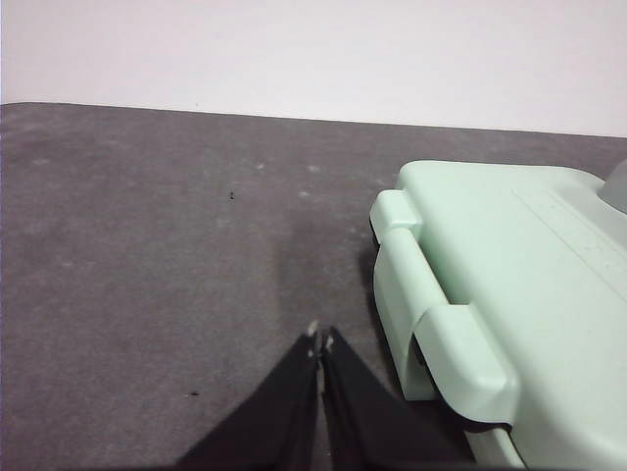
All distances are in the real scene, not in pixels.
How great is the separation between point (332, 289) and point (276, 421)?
26.5 centimetres

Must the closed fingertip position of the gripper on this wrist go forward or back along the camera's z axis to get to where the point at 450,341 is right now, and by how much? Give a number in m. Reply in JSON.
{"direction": "forward", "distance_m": 0.061}

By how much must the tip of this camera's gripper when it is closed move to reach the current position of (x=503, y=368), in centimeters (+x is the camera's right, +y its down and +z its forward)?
(7.3, 2.6, 4.6)

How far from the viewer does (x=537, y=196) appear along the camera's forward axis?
30.6cm

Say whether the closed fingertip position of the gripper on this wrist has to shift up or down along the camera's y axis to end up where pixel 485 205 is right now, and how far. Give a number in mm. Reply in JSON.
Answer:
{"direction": "up", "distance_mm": 47}

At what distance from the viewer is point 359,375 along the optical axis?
0.091 m

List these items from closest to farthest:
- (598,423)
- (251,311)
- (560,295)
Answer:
(598,423) < (560,295) < (251,311)

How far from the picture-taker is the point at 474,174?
13.10 inches

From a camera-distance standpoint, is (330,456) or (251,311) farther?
(251,311)

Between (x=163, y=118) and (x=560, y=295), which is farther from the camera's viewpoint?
(x=163, y=118)

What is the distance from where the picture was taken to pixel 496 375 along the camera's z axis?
176 millimetres

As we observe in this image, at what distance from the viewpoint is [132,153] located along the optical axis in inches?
20.66

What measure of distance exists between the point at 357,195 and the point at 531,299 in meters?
0.294

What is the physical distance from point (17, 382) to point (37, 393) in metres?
0.016

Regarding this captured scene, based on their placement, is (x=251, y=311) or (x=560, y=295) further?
(x=251, y=311)

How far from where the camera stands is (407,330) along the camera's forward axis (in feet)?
0.749

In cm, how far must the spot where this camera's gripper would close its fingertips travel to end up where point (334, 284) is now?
21.5

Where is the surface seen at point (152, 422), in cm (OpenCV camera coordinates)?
(-8.8, 9.7, 23.4)

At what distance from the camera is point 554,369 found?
0.563 ft

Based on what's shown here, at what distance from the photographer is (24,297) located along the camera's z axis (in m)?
0.303

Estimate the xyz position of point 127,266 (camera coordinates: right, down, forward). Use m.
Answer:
(-0.148, 0.023, 0.342)

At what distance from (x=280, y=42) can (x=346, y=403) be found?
2.115 ft

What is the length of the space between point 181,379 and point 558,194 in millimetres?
276

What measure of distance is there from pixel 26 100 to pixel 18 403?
56.2 cm

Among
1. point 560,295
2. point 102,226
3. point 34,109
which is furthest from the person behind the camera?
point 34,109

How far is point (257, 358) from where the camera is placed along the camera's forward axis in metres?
0.277

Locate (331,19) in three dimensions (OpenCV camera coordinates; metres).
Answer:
(0.015, -0.308, 0.634)
